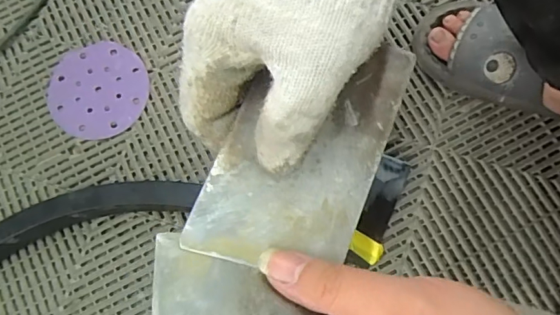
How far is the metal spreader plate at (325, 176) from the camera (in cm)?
23.5
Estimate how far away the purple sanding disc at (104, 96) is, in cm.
67.0
